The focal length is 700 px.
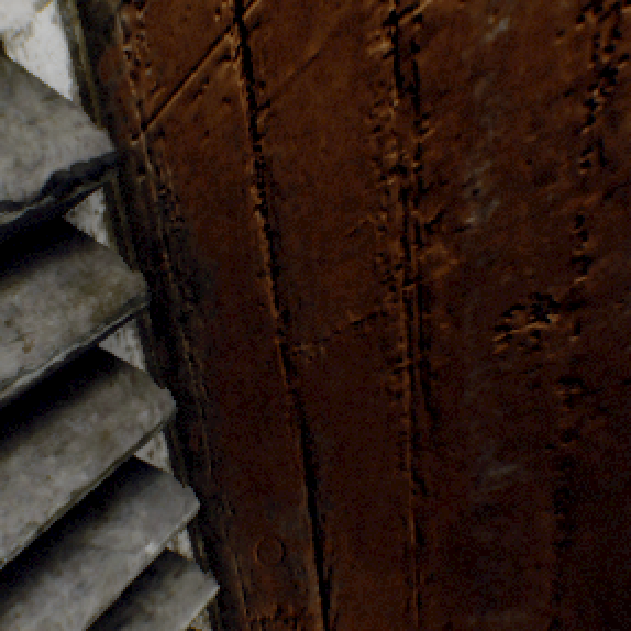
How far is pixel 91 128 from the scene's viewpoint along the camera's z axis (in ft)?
4.36

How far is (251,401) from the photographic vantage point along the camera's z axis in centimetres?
151

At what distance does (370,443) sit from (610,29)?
82cm

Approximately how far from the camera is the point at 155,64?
1.22 meters

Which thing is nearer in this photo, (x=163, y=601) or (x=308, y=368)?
(x=308, y=368)

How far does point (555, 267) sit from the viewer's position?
103cm

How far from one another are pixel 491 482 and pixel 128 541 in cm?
86

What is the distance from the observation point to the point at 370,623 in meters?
1.66

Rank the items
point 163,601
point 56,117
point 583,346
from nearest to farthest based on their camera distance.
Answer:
point 583,346, point 56,117, point 163,601

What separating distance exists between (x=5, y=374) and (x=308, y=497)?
0.70 metres

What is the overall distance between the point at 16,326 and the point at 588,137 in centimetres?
100

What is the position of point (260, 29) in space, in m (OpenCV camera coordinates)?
(-0.09, -0.44, 1.09)

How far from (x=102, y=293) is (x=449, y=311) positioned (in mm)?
705

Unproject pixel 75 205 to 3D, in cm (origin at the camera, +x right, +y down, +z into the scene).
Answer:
(-49, -22, 141)

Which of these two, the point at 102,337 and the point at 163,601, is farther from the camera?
the point at 163,601

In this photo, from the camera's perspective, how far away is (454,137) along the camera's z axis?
1016mm

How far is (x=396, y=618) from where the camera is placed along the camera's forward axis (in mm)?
1600

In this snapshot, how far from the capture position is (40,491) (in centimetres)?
136

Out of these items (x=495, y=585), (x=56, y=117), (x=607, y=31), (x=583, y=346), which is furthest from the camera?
(x=495, y=585)

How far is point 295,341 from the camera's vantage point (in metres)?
1.36

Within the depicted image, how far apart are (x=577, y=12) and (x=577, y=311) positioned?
0.40m

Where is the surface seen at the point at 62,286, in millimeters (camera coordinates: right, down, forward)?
(-505, -56, 1361)

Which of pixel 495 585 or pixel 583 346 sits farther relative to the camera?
pixel 495 585
